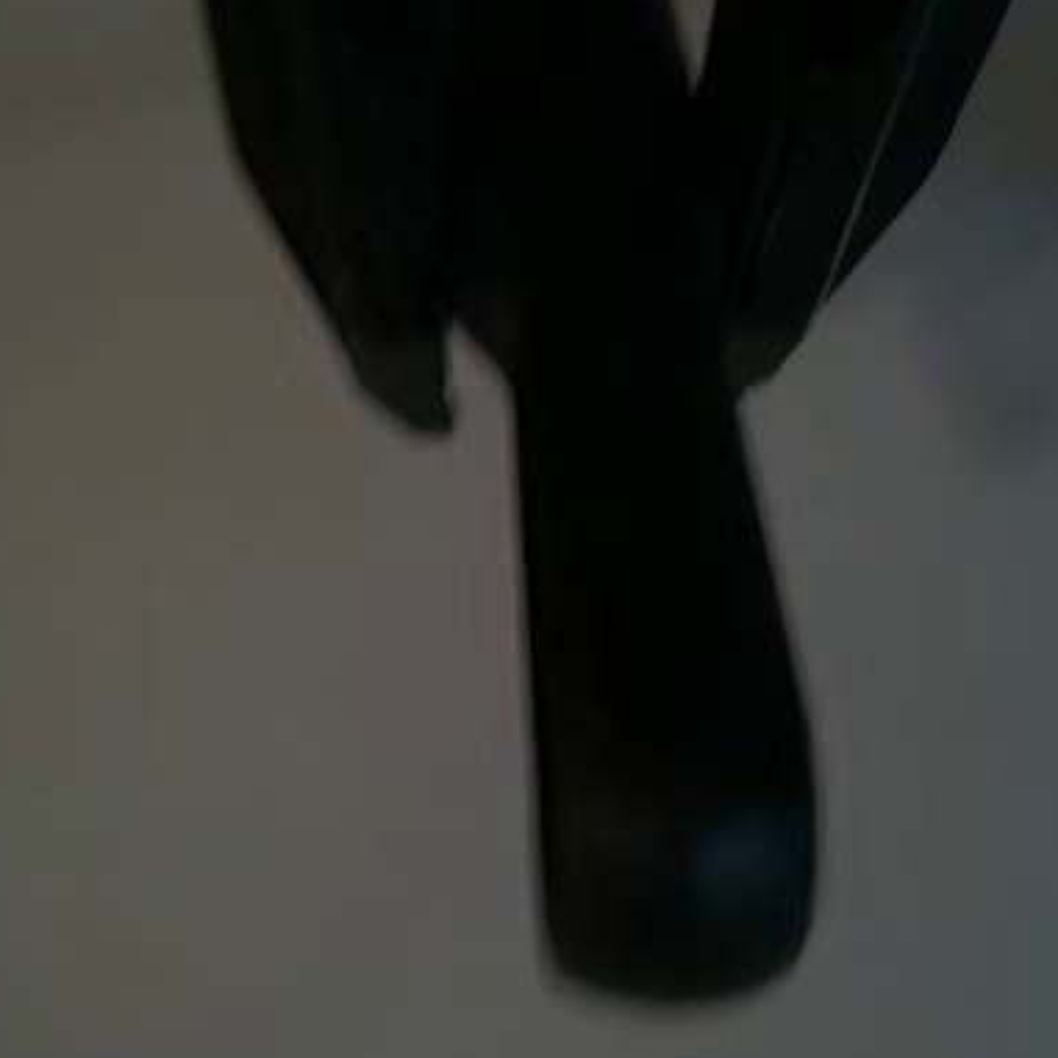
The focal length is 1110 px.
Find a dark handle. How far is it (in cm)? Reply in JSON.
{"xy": [628, 684], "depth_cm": 5.9}
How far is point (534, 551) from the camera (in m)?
0.064
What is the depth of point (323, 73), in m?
0.062
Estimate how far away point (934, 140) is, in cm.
6.7
